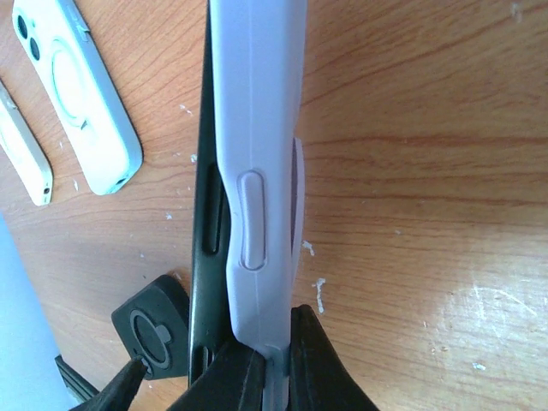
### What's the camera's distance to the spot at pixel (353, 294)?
14.1 centimetres

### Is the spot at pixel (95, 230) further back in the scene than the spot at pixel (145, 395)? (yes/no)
no

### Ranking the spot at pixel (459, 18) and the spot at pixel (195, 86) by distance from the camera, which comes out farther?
the spot at pixel (195, 86)

